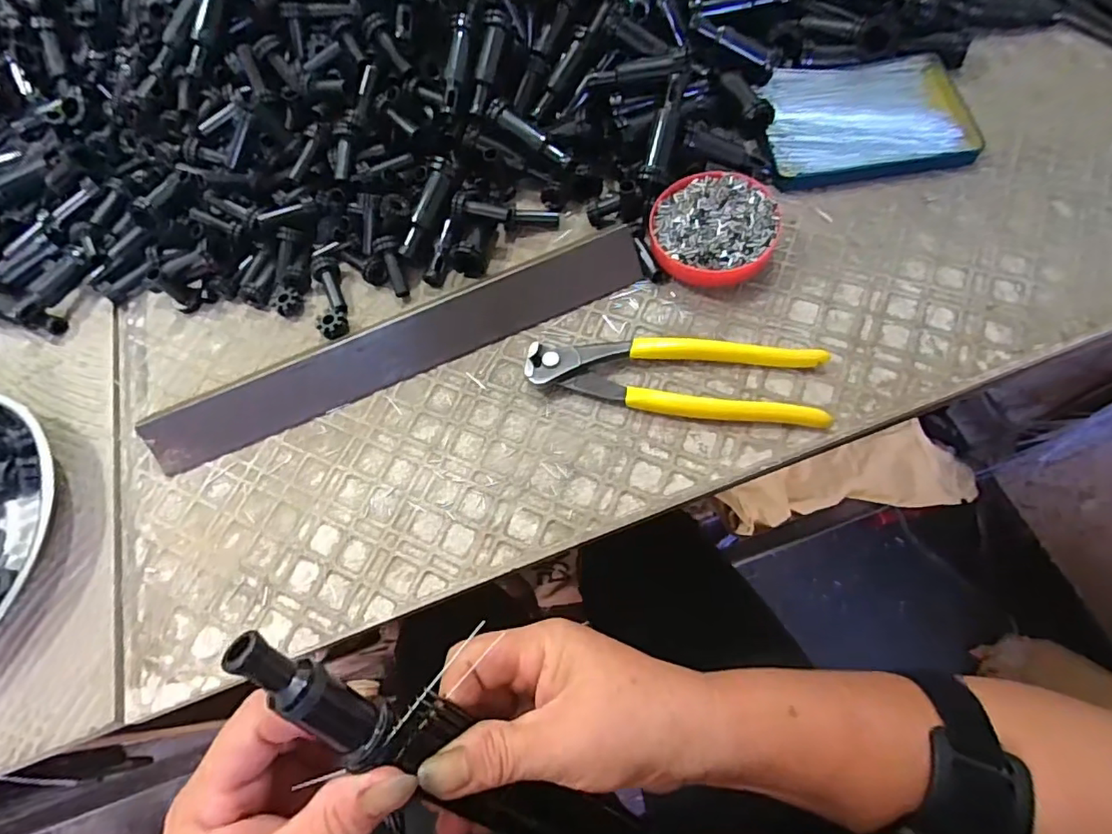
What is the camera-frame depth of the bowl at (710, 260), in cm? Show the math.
Opposite edges: (647, 229), (779, 229)
Real span parallel to the image plane ≈ 8.3 cm
Span in the image = 779 - 647 = 132 px
Focal length ≈ 560 px
Distance = focal length · real span / span in the image = 560 · 8.3 / 132 = 35.2 cm
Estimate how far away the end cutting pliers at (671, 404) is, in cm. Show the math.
Opposite edges: (533, 342), (825, 363)
Real span parallel to the image plane ≈ 16.7 cm
Span in the image = √((825 - 533)² + (363 - 342)²) = 293 px
Distance = focal length · real span / span in the image = 560 · 16.7 / 293 = 31.9 cm
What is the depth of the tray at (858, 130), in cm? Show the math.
Opposite edges: (766, 139), (969, 109)
Real span parallel to the image plane ≈ 14.0 cm
Span in the image = √((969 - 766)² + (139 - 109)²) = 205 px
Distance = focal length · real span / span in the image = 560 · 14.0 / 205 = 38.2 cm
